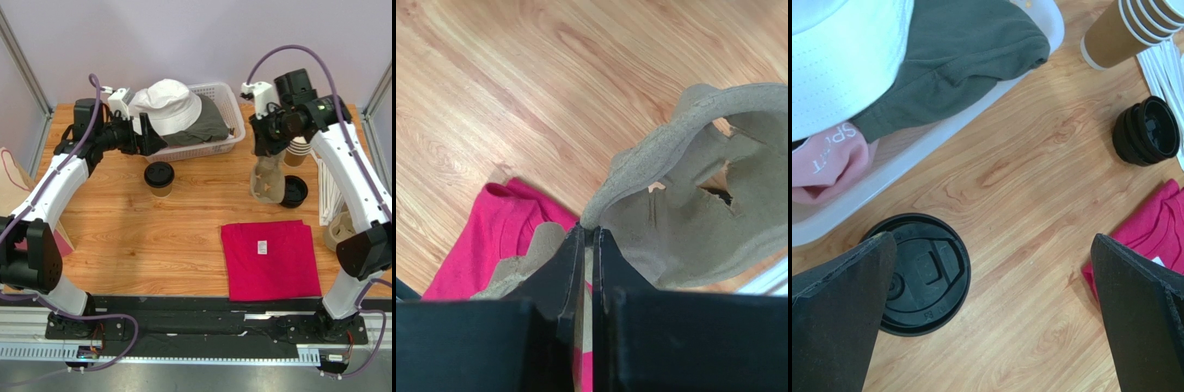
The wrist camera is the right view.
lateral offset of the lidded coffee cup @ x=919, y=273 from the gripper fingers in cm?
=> left: 5.3
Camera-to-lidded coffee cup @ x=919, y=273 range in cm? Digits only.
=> 25.2
